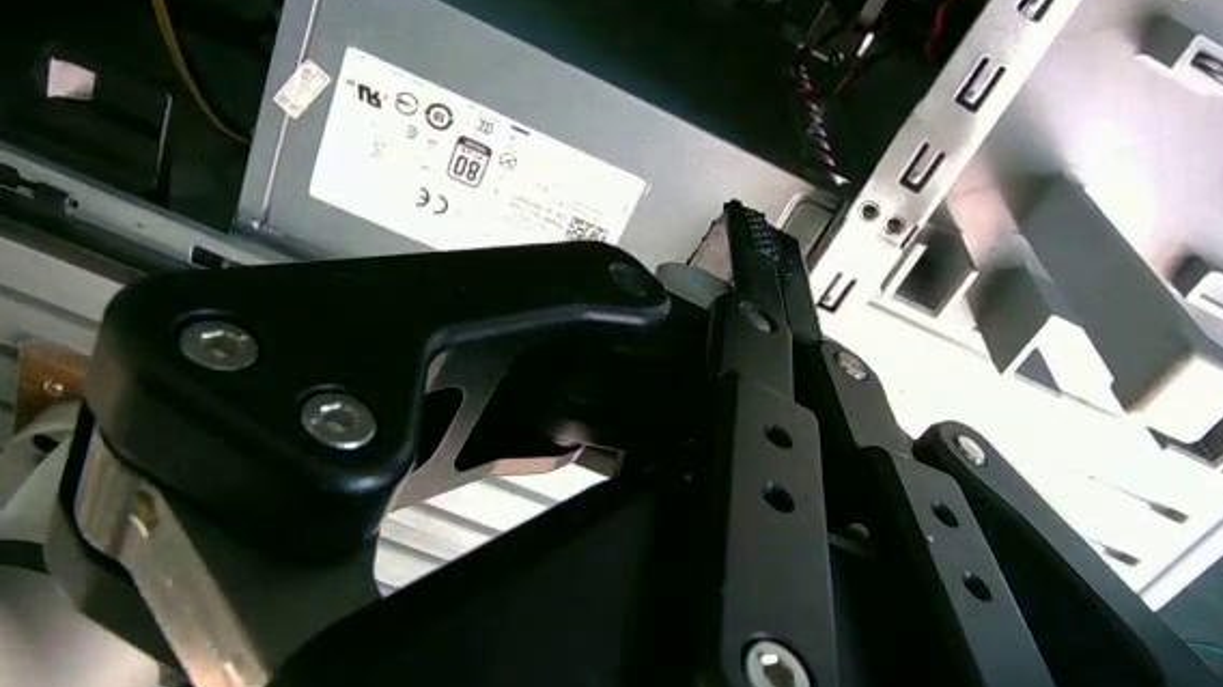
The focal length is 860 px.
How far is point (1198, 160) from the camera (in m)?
0.362
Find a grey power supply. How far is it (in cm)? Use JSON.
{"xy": [485, 82], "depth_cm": 20.3}
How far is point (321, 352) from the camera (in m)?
0.082
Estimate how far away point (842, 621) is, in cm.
8.4
